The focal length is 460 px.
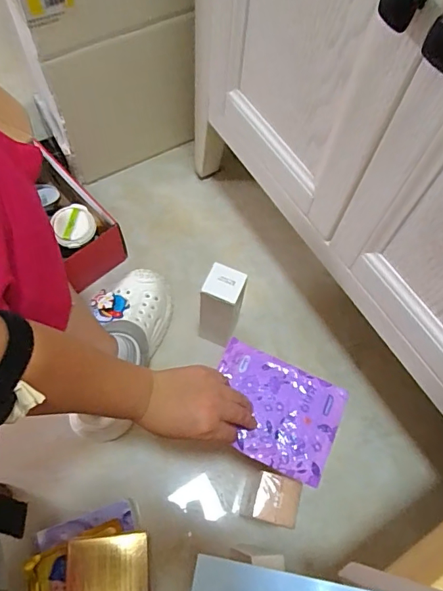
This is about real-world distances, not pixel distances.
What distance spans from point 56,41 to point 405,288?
552mm

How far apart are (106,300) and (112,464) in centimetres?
23.9

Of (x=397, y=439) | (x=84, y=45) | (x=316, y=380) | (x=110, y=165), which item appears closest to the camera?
(x=316, y=380)

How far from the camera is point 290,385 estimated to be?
1.841ft

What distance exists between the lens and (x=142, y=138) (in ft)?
2.888

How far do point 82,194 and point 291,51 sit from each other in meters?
0.391

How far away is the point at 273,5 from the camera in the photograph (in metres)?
0.492

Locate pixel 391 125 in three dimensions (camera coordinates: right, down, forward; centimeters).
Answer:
(14.9, -14.9, 40.4)

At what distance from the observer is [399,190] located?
44.1 centimetres

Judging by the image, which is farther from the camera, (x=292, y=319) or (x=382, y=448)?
(x=292, y=319)

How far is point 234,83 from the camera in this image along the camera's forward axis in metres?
0.623

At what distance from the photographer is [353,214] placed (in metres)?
0.518

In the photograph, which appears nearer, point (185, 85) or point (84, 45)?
point (84, 45)

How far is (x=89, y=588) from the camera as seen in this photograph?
52.6cm

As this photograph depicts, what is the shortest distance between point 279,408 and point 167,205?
1.522 feet

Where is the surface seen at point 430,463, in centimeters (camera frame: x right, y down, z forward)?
(31.5, 25.3, 69.4)

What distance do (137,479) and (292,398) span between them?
0.270 m

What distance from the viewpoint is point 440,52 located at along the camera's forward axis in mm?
314

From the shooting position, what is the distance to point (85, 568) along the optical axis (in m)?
0.534

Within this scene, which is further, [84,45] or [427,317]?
[84,45]

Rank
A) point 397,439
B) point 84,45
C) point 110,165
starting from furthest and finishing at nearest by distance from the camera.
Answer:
point 110,165 > point 397,439 > point 84,45

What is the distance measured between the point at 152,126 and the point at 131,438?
56.1 cm

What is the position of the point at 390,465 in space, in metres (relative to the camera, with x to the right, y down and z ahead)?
(0.251, 0.253, 0.684)
